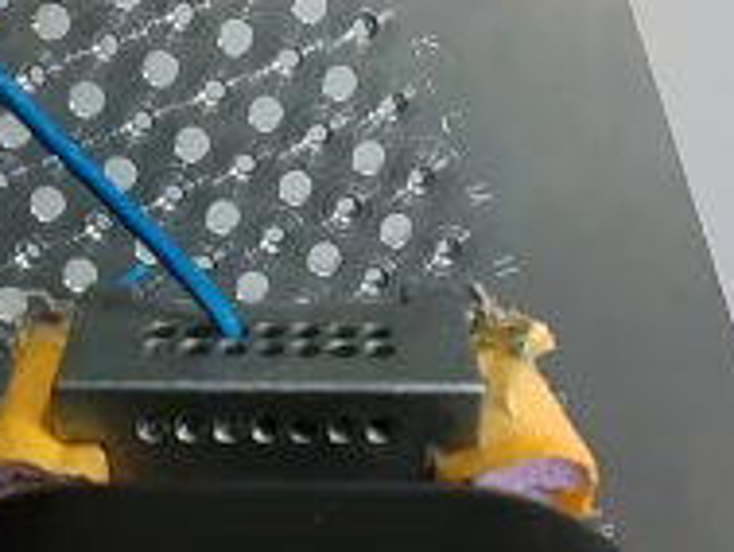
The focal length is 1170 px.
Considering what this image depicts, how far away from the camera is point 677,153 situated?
338mm

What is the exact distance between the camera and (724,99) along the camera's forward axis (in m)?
0.356

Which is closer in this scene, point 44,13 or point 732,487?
point 44,13

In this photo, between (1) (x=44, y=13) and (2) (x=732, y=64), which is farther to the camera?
(2) (x=732, y=64)

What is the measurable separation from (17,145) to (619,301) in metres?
0.176

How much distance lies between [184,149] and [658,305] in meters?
0.143

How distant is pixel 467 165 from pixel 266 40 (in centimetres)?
6.6

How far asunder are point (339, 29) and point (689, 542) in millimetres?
185

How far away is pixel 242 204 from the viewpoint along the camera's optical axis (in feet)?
1.070

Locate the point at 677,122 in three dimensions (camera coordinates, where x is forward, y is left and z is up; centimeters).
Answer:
(35.4, -9.1, 4.5)

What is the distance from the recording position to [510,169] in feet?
1.091

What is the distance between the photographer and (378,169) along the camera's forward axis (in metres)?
0.328

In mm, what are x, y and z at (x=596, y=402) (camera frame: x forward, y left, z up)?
(349, -67, -37)

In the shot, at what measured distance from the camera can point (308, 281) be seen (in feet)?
1.091

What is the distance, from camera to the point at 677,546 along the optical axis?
0.360m

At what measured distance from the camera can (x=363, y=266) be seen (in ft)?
1.094
